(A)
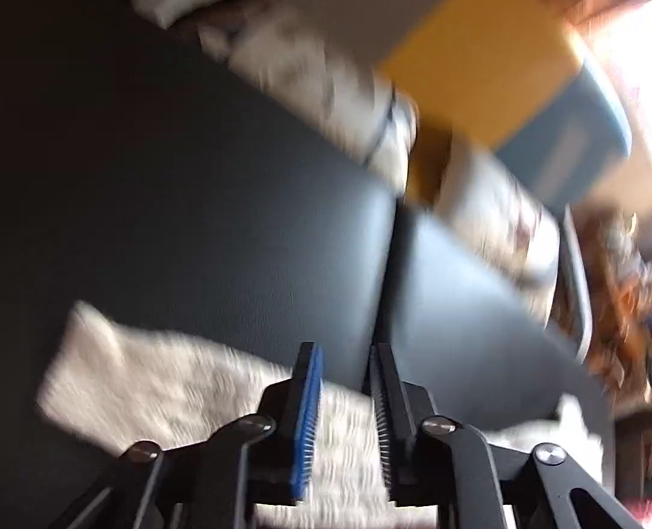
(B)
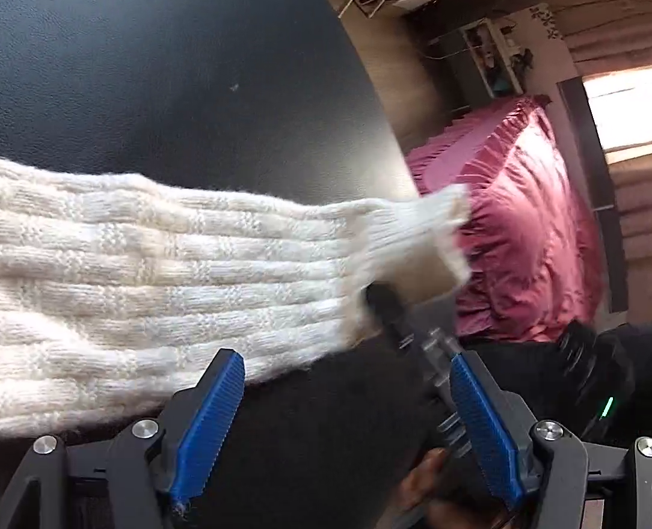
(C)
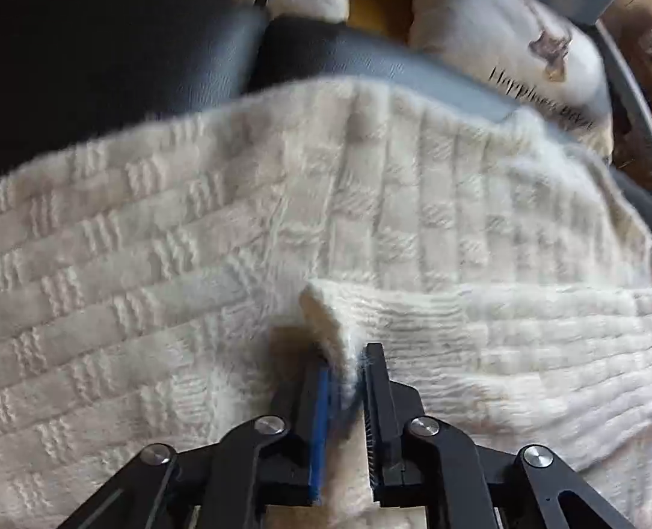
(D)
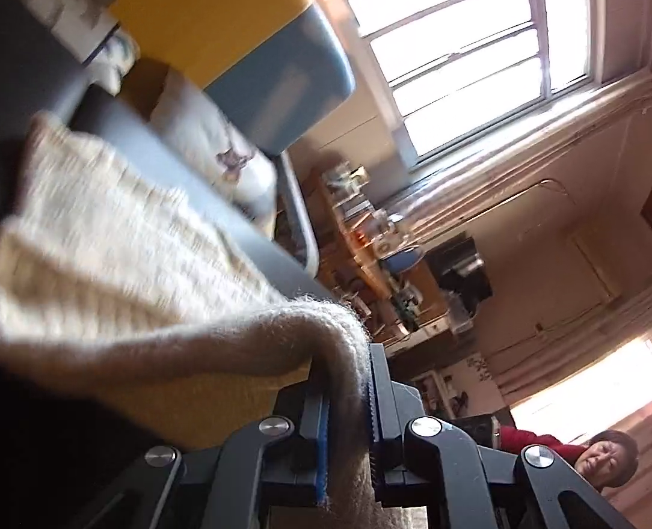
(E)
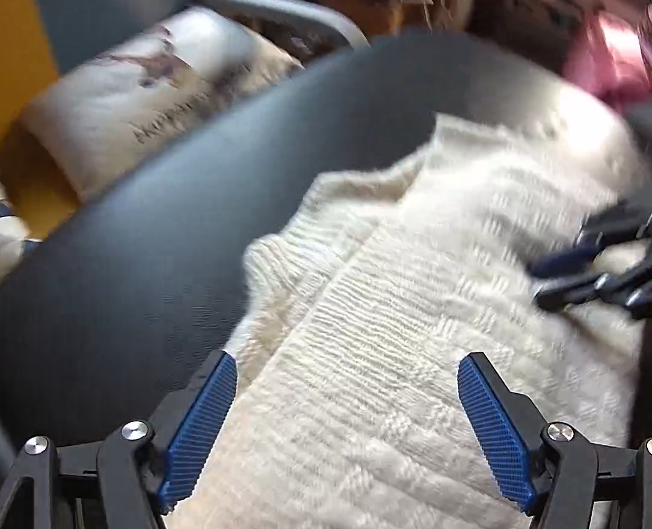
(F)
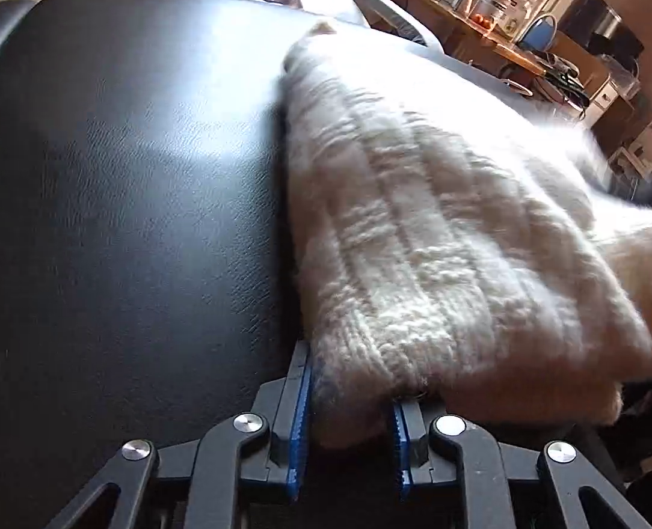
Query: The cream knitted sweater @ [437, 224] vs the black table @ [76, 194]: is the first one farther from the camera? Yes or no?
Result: No.
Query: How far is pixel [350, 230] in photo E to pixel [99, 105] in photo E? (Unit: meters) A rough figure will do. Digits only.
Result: 0.54
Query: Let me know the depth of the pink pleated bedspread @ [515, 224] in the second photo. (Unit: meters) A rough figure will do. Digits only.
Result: 0.71
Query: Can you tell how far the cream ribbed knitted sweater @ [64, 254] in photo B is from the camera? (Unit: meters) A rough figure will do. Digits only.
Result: 0.15
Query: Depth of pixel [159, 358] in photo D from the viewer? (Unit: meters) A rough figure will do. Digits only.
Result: 0.12
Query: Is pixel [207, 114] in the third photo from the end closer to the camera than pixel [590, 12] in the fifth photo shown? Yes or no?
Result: Yes.
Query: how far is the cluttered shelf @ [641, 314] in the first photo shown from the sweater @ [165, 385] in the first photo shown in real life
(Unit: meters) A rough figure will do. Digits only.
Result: 2.01
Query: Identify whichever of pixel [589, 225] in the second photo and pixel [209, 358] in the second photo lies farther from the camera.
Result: pixel [589, 225] in the second photo
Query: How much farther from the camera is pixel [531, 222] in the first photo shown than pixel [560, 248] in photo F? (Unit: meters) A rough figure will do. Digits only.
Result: 0.78
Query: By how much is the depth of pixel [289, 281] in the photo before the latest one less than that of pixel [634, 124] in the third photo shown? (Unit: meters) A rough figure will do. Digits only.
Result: 0.28
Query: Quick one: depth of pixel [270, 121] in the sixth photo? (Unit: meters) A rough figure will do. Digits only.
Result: 0.25
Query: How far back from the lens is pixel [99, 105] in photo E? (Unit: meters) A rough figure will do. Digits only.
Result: 0.51
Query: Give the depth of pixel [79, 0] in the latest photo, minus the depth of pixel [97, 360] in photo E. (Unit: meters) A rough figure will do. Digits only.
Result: 0.06
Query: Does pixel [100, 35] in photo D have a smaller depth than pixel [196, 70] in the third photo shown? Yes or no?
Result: No.
